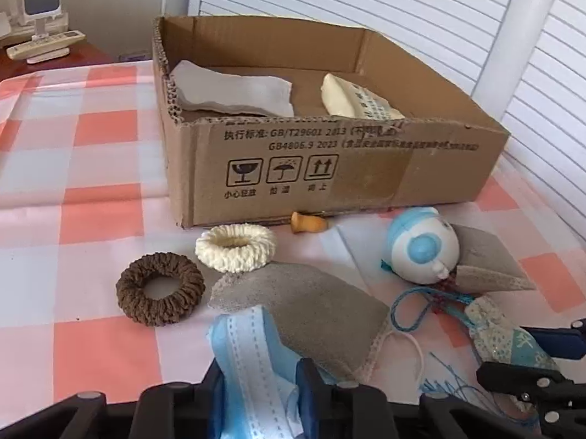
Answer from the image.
Prompt: Would pulling the sachet at pixel column 506, row 341 to the left bring it closer to the centre of the photo?
Response: yes

Prompt: Pushing the sachet at pixel column 506, row 341 away from the brown scrunchie at pixel column 160, row 289: right or left, camera view?
Response: right

Prompt: When a scanner sweeps this picture from top to bottom, does it reach the cream scrunchie at pixel column 234, row 248 earlier than the sachet at pixel column 506, row 341?
Response: yes

Prompt: Does reaching the cream scrunchie at pixel column 234, row 248 with the camera take a longer move than reaching the blue face mask?
Response: yes

